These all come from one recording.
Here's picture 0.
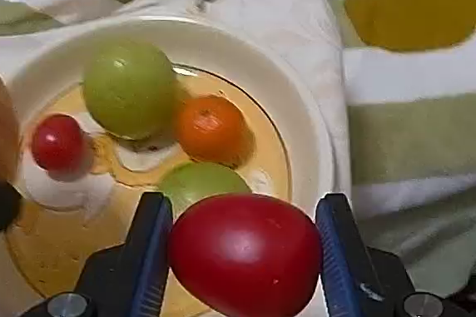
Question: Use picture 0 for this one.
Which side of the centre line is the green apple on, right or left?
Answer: Left.

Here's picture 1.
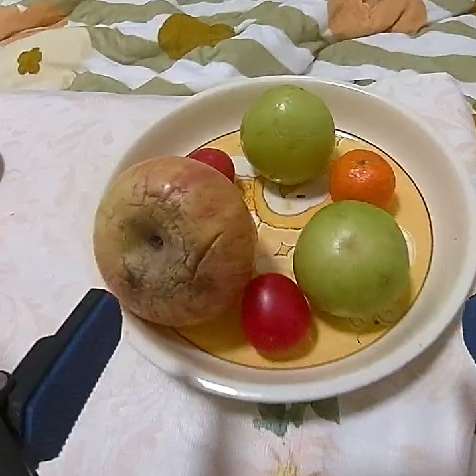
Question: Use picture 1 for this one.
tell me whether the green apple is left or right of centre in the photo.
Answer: Right.

